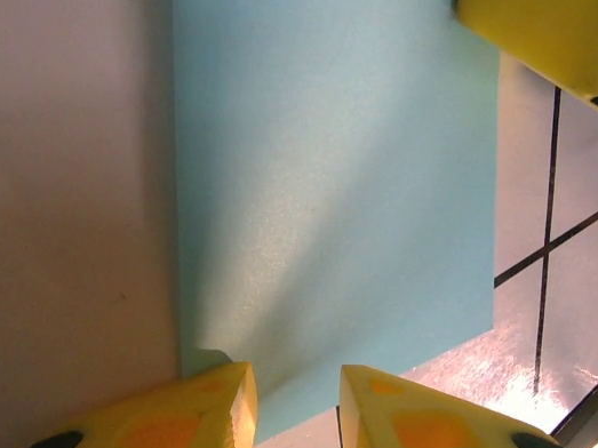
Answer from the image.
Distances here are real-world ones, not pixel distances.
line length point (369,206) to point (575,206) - 11.1 cm
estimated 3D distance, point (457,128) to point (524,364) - 10.7 cm
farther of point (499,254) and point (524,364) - point (524,364)
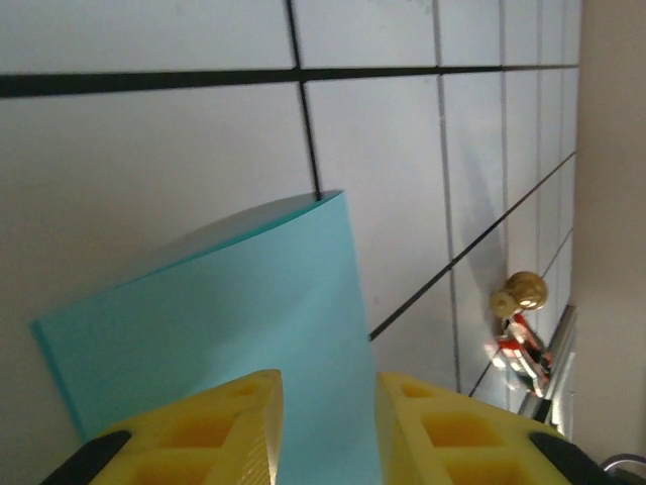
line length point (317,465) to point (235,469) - 10.0 cm
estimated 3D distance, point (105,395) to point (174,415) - 2.4 cm
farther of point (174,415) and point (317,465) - point (317,465)
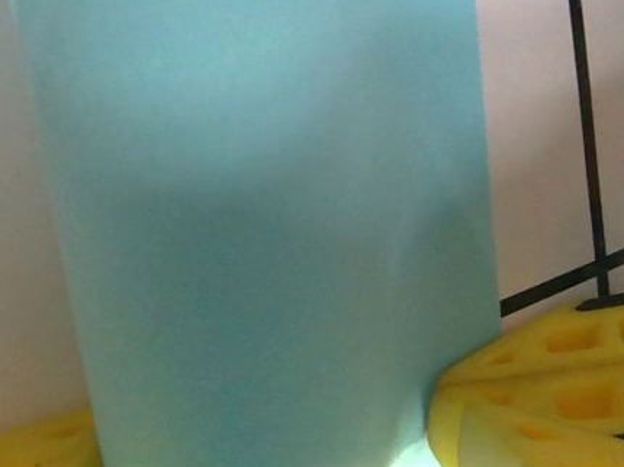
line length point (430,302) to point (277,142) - 4.6 cm
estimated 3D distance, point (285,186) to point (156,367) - 3.3 cm
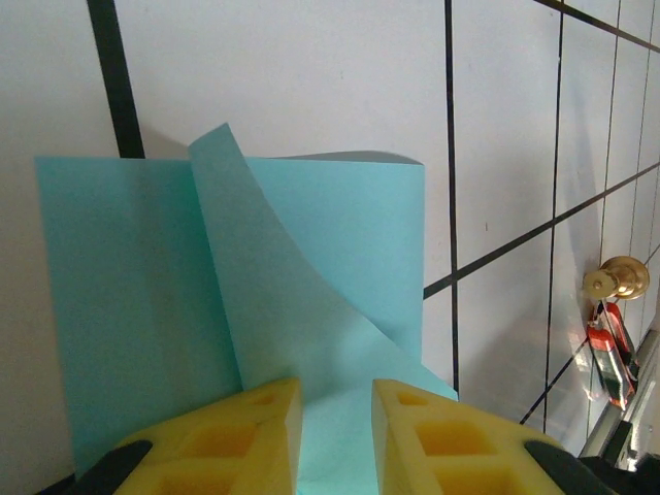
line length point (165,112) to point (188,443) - 5.5 cm
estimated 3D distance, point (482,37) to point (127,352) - 14.3 cm
